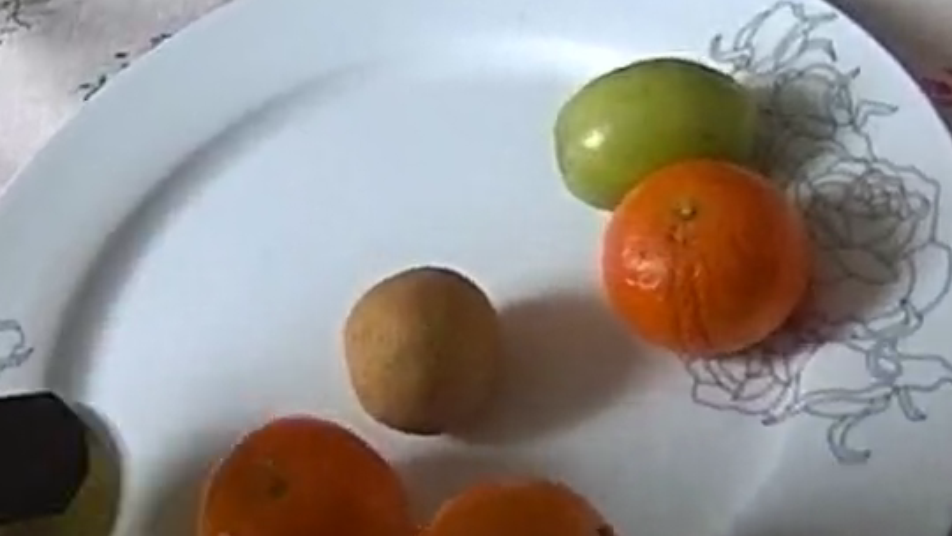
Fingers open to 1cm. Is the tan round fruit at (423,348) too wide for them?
Yep.

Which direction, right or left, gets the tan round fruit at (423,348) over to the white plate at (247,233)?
Left.

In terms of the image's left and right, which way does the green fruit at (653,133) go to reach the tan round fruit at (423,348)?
Left.

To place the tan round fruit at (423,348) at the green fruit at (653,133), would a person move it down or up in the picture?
Up.

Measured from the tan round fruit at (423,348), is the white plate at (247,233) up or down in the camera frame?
Up.

